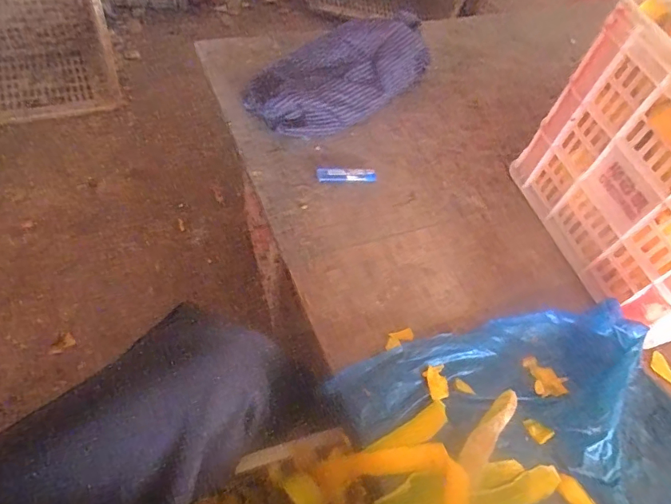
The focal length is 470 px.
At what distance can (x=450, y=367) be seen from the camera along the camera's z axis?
564 mm

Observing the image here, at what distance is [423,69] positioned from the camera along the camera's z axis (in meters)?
0.815

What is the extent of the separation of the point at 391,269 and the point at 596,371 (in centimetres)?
28.4

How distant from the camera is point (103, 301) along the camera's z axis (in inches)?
37.28

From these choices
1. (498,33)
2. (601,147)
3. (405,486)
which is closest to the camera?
(405,486)

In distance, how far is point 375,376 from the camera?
0.535 meters

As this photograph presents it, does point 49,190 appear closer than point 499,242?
No

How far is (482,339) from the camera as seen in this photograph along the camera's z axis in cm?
58.7

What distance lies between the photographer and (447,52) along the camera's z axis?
36.19 inches

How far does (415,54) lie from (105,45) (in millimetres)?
831

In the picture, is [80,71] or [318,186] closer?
[318,186]

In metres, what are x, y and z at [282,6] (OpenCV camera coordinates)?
(-0.181, -0.837, 1.644)

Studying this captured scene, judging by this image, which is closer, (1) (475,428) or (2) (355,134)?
(1) (475,428)

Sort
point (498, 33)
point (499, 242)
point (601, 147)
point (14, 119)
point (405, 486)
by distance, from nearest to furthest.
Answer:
1. point (405, 486)
2. point (601, 147)
3. point (499, 242)
4. point (498, 33)
5. point (14, 119)

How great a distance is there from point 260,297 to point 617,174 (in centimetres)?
65.4

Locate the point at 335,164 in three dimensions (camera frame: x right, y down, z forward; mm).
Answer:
(0, -132, 717)

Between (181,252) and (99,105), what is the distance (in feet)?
1.616

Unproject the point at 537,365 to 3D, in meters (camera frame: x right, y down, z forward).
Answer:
(0.257, 0.144, 0.587)

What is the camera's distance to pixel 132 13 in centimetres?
151.3

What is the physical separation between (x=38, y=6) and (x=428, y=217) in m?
1.168

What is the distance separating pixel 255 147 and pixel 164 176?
1.653 ft

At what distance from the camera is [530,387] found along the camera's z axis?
0.564 m

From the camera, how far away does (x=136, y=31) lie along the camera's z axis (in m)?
1.439
